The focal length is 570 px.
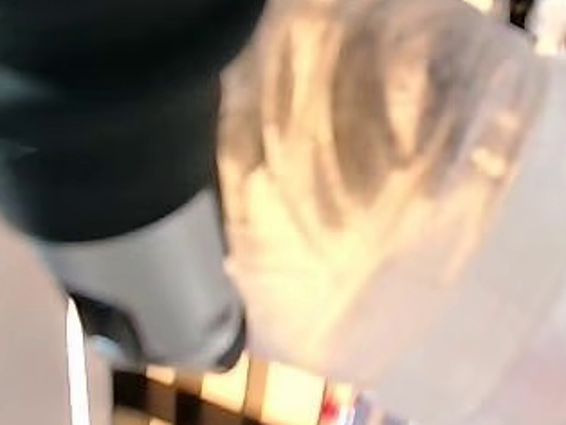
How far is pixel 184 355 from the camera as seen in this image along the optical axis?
0.10m

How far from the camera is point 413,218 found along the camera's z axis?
0.308 feet

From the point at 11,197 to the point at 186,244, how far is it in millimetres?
21

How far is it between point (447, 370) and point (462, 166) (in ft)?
0.12

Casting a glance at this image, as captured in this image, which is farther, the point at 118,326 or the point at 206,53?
the point at 118,326

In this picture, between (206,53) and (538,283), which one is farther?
(538,283)

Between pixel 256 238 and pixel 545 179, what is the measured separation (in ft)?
0.16

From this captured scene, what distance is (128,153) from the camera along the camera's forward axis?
0.07 metres

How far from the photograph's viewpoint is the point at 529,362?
0.10 metres

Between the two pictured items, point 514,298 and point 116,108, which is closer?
point 116,108

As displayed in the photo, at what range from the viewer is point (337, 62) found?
9.6cm

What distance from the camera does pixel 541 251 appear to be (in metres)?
0.09

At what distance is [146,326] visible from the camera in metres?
0.09

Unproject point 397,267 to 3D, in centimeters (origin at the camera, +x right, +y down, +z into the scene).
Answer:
(2.0, 0.9, 9.6)

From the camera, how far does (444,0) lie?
0.327 feet

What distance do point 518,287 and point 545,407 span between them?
0.02 metres

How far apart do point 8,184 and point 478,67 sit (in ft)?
0.24

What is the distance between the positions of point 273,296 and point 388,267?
22mm

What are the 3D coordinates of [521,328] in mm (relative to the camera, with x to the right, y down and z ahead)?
(41, 20, 95)

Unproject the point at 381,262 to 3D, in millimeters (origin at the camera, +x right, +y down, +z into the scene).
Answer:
(17, 8, 97)

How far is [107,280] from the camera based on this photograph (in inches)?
3.15
